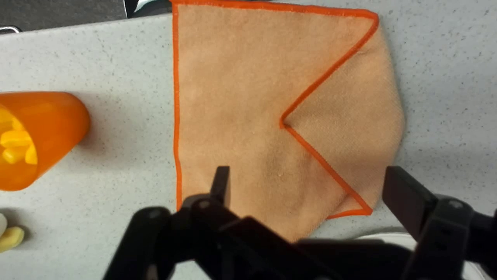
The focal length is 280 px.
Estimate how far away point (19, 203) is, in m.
0.343
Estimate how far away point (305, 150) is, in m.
0.255
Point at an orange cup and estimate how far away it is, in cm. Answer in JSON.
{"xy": [51, 113], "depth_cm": 23.6}
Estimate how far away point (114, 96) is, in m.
0.274
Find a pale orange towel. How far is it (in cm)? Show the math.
Pixel: (289, 115)
Edge pixels: (175, 120), (403, 120)
Size in pixels = 403 - 175 = 228 px
True size: about 20.0 cm
Distance from the camera = focal length * true size / size in pixels = 280 * 20.0 / 228 = 24.6 cm
